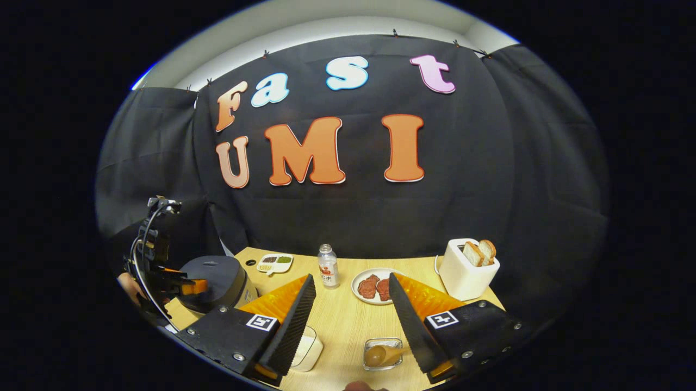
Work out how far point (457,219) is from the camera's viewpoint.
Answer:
663 mm
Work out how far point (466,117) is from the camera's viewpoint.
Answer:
553 mm
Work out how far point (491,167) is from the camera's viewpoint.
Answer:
579 mm
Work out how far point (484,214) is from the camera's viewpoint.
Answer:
631 mm
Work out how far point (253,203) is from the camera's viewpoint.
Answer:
801 mm
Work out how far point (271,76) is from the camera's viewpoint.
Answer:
597 mm
